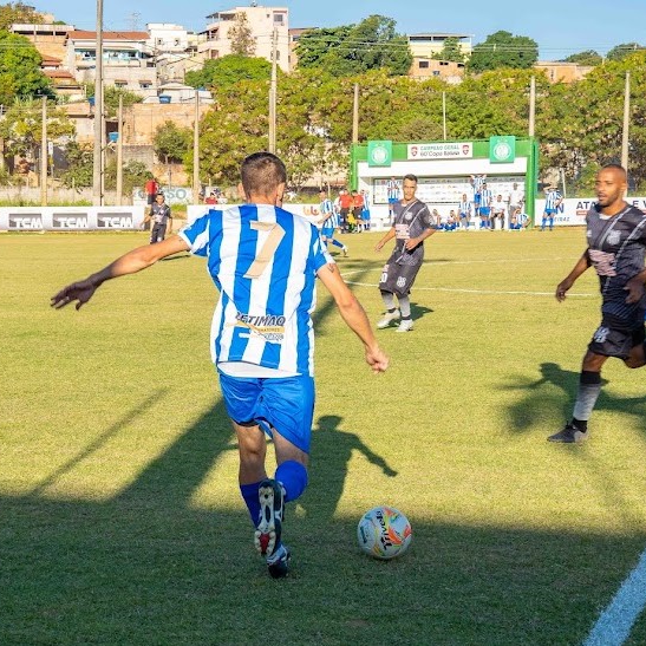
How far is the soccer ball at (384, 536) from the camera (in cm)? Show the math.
Endpoints: (356, 532), (412, 532)
Actual size ≈ 27.2 cm
Size in the image = 412 - 356 = 56 px
Focal length ≈ 1190 px
Distance from the camera = focal length × actual size / size in the image = 1190 × 27.2 / 56 = 578.0 cm
